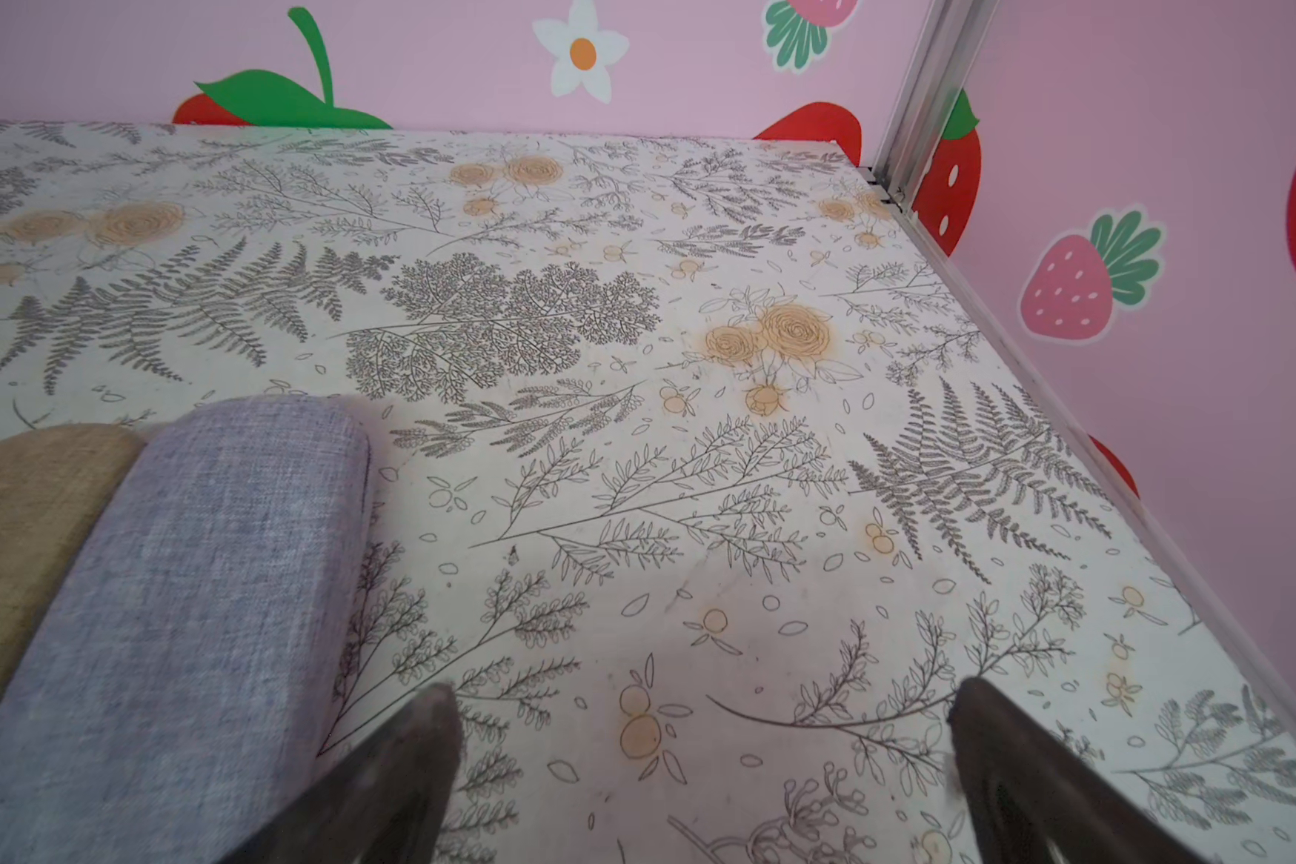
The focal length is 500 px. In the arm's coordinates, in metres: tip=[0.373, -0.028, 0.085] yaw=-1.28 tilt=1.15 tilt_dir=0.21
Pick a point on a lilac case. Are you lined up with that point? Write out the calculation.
Lilac case: pixel (193, 608)
Going straight down, the gripper lands at: (662, 772)
Gap right in the image: about -0.145 m
Gap up in the image: about 0.034 m
Image right, in the arm's axes = (cos(yaw), sin(yaw)) = (cos(-1.28), sin(-1.28)) = (0.287, -0.958)
Image up, in the arm's axes = (-sin(yaw), cos(yaw)) = (0.958, 0.287)
Move = gap right * image right + gap up * image up = -0.145 * (0.287, -0.958) + 0.034 * (0.958, 0.287) = (-0.009, 0.149) m
New position = tip + move = (0.373, -0.028) + (-0.009, 0.149) = (0.364, 0.121) m
Length of the move = sqrt((-0.009)^2 + 0.149^2) = 0.149 m
Lined up (within 0.02 m)? 0.149 >= 0.02, so no
